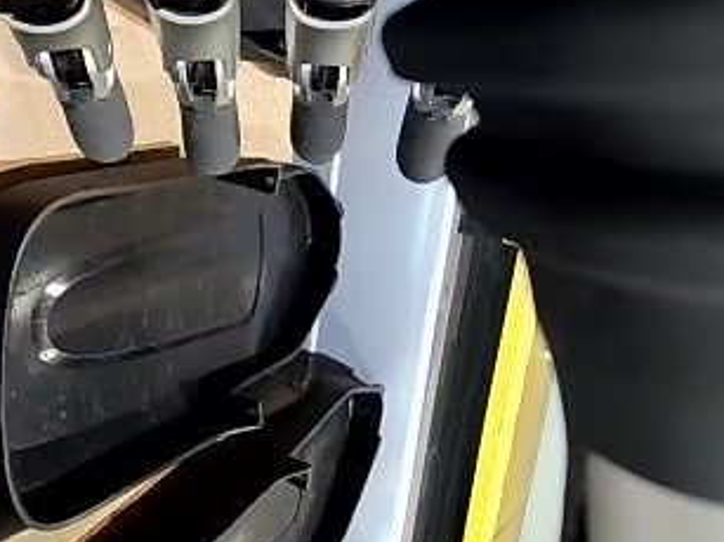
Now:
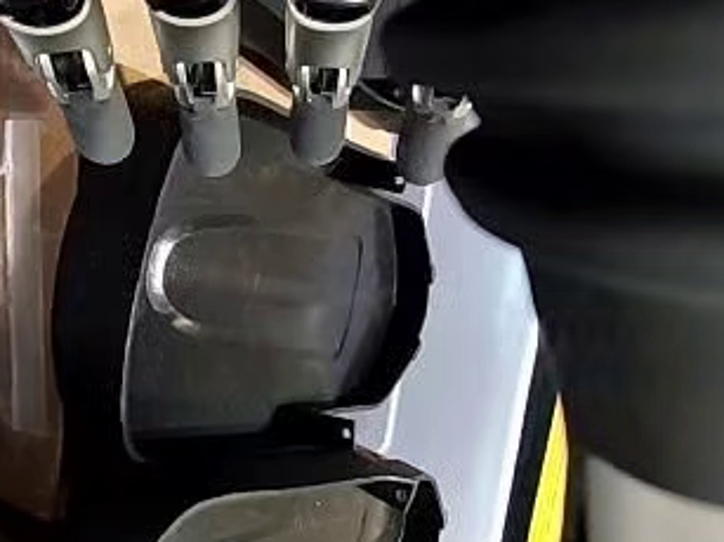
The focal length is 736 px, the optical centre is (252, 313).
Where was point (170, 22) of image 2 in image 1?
on the gripper
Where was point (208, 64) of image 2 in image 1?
on the gripper
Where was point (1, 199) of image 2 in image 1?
out of view
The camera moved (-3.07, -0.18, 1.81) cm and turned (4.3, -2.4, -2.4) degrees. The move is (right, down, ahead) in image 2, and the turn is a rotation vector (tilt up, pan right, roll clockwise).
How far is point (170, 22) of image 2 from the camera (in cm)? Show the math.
Match in image 1: it moves with the camera, so can't triangulate
Depth ≈ 13.7 cm
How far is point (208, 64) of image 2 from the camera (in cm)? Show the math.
Match in image 1: it moves with the camera, so can't triangulate
Depth ≈ 15.2 cm
